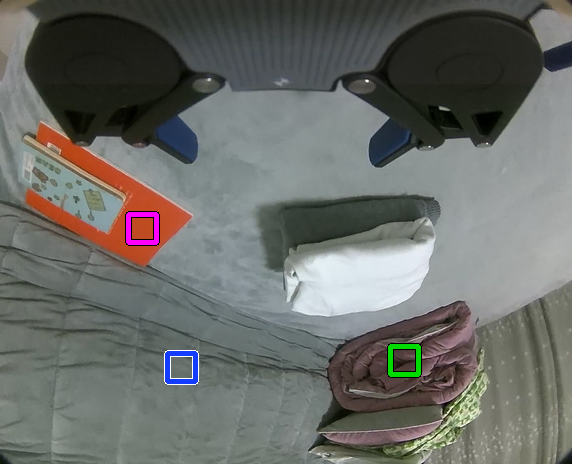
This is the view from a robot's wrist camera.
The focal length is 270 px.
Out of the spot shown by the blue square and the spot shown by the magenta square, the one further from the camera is the spot shown by the blue square.
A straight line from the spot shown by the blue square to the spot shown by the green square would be 25.1 inches long.
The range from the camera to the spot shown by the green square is 27.0 inches.
